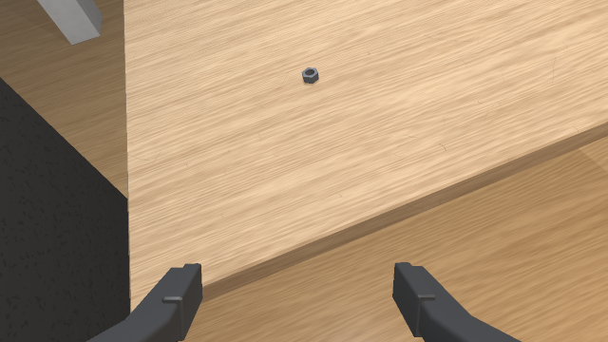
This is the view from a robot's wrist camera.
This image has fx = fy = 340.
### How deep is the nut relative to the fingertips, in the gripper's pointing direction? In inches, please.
10.7 inches

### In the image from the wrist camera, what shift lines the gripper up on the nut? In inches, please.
0.8 inches to the right, then 3.4 inches up

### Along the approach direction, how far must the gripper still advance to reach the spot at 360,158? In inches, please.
7.4 inches

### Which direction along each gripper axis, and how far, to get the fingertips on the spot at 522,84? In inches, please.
8.4 inches to the right, then 3.0 inches up, then 8.5 inches forward

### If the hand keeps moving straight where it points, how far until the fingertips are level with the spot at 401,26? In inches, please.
12.7 inches

